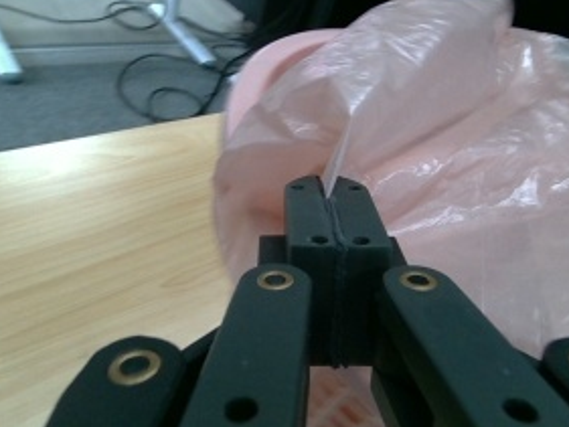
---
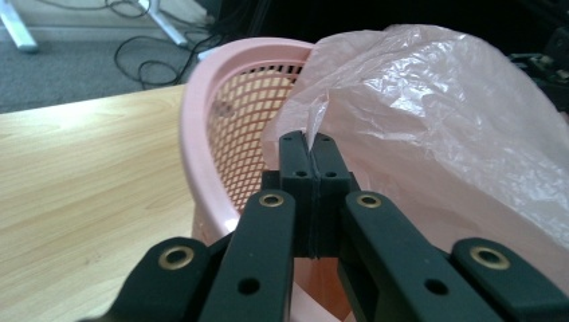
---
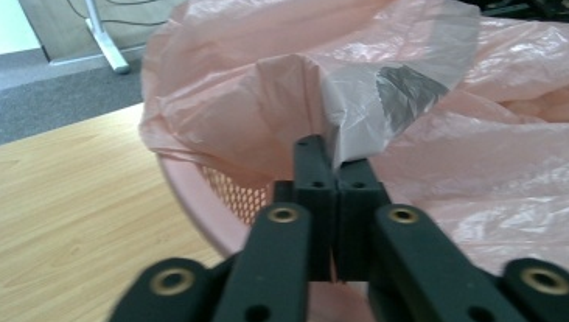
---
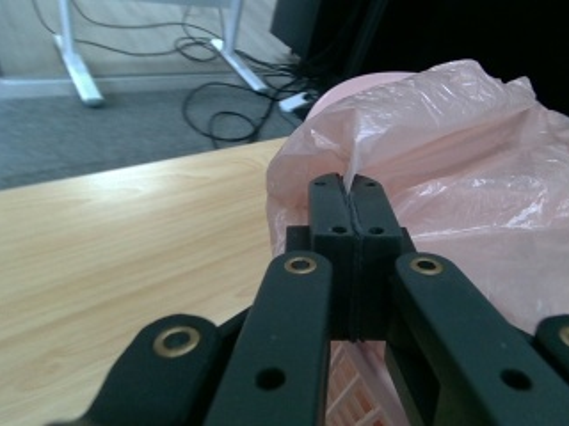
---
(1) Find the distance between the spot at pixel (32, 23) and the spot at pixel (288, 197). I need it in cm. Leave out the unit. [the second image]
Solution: 188.8
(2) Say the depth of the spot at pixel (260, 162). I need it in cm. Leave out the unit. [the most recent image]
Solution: 54.5
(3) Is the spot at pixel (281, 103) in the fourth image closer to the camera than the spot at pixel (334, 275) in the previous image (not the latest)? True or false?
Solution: False
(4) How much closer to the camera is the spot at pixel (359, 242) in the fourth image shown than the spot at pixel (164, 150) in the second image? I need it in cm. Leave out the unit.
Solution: 35.5
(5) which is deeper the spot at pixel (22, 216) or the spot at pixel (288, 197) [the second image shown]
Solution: spot at pixel (22, 216)
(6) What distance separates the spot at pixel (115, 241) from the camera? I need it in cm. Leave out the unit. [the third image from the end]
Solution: 32.9
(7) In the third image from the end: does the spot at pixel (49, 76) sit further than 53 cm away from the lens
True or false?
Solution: True
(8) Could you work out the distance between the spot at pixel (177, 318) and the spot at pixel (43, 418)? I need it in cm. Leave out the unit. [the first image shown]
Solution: 11.8
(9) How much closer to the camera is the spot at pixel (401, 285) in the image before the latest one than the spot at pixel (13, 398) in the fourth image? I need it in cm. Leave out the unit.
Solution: 22.6
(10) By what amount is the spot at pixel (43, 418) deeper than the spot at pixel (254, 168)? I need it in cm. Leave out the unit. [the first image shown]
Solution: 14.5
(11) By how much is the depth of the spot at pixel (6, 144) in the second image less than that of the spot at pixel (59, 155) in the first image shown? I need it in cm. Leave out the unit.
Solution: 11.2
